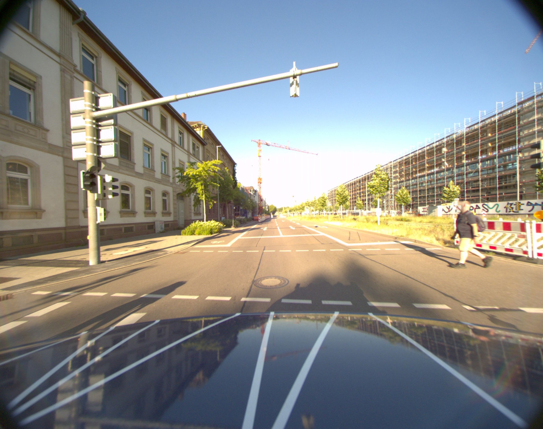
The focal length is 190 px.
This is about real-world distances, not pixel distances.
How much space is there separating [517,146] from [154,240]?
196 ft

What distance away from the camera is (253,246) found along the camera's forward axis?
10.3m

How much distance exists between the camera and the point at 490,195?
1563 inches

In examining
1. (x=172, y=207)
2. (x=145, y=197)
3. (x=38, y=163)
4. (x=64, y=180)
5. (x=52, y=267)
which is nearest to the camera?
(x=52, y=267)

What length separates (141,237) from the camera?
46.7 feet

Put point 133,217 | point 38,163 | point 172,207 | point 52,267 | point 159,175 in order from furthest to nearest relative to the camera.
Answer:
1. point 172,207
2. point 159,175
3. point 133,217
4. point 38,163
5. point 52,267

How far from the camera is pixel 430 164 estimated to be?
54.2 m

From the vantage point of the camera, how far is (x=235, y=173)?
1923 inches

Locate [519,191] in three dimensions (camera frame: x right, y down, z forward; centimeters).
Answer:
(4559, -459, 3515)

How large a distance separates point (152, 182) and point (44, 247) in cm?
890

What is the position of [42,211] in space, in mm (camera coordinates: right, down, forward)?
(-10189, -250, 8459)

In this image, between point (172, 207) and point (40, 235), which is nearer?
point (40, 235)

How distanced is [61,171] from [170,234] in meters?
8.26

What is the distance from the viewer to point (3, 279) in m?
5.41

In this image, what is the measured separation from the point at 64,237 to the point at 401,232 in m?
17.6

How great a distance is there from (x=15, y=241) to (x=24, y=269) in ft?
8.03

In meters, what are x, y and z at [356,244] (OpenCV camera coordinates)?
(4.18, 1.39, 9.53)

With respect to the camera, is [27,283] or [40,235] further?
[40,235]

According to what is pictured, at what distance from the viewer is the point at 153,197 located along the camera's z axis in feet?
53.7

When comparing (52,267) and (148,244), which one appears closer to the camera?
(52,267)

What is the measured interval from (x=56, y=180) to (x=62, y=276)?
20.2 ft

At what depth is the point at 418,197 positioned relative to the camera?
5995 centimetres

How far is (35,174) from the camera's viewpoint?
8.17 m
